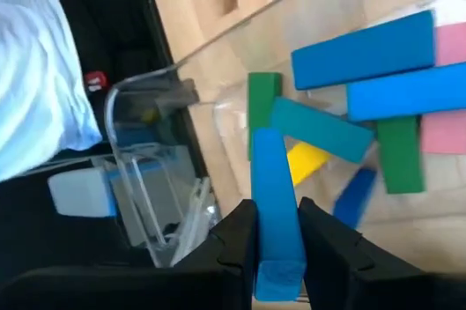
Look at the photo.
Input: If columns are counted from the image's right edge, is the yellow block seen at (306,158)'s column number minus the green block seen at (396,130)'s negative or positive?
Output: positive
Input: Taking x as the pixel column, increasing rightward, which object would argmin over x return: the yellow block seen at (306,158) or the green block seen at (396,130)?
Output: the yellow block
Input: Were the long blue rectangular block seen at (388,48) and the blue bar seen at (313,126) swapped, would the camera then see the long blue rectangular block seen at (388,48) to the right or left of the blue bar?
Output: left
Input: Suppose a caption reads 'the long blue rectangular block seen at (388,48) appears on the right side of the blue bar'. Is the caption in error?
Output: no
